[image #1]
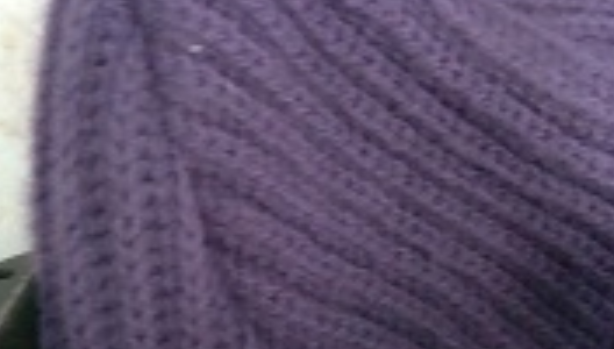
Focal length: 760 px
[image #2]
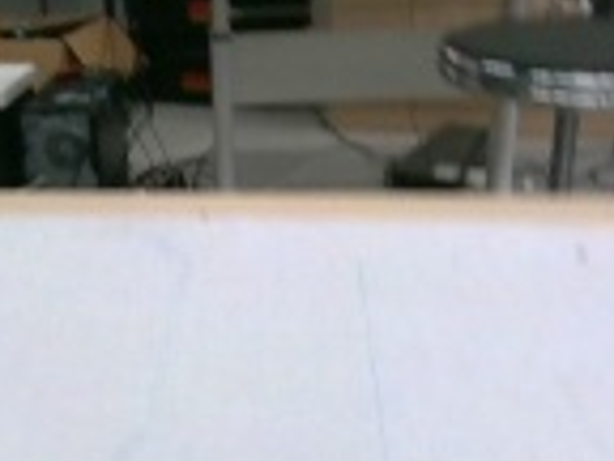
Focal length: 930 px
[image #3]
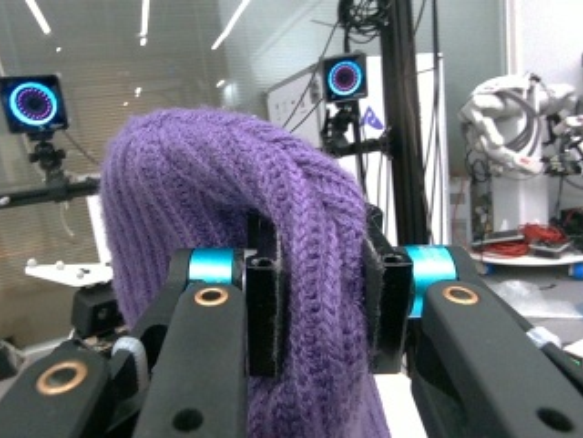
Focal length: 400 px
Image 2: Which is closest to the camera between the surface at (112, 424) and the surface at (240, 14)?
surface at (112, 424)
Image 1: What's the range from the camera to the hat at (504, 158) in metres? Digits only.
0.093
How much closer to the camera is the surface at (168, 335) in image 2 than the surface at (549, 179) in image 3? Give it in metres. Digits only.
2.559
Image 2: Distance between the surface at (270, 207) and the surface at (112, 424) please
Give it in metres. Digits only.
0.218
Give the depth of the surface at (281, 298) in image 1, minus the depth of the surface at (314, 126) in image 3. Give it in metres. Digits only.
-1.947
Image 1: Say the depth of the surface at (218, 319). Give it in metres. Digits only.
0.086
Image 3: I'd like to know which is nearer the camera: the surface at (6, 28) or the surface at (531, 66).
surface at (6, 28)
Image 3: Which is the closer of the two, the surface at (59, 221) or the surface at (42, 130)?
surface at (42, 130)
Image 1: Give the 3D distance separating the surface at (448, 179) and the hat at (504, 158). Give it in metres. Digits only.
0.007
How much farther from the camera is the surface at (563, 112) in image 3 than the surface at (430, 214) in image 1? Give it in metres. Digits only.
2.711
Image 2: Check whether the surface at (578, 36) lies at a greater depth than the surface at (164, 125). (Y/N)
N
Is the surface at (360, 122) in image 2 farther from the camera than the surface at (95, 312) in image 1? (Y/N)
Y
